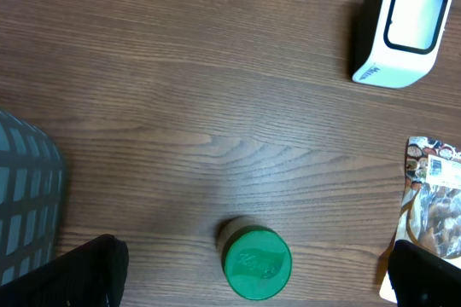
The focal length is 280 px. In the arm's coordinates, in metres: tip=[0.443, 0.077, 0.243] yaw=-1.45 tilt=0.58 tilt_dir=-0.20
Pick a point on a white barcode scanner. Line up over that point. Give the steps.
White barcode scanner: pixel (400, 25)
Where the gripper would land: (211, 200)
Error right in the image ≈ 0.211 m
Error up in the image ≈ 0.210 m
Image right, in the arm's axes = (cos(yaw), sin(yaw)) = (cos(-1.45), sin(-1.45)) = (0.121, -0.993)
Image up, in the arm's axes = (-sin(yaw), cos(yaw)) = (0.993, 0.121)
Move = error right × image right + error up × image up = 0.211 × (0.121, -0.993) + 0.210 × (0.993, 0.121) = (0.234, -0.184) m
Goal = tip + move = (0.443, 0.077) + (0.234, -0.184) = (0.677, -0.107) m
Distance to move = √(0.234² + (-0.184)²) = 0.298 m
Lined up before moving (within 0.02 m)? 0.298 ≥ 0.02, so no
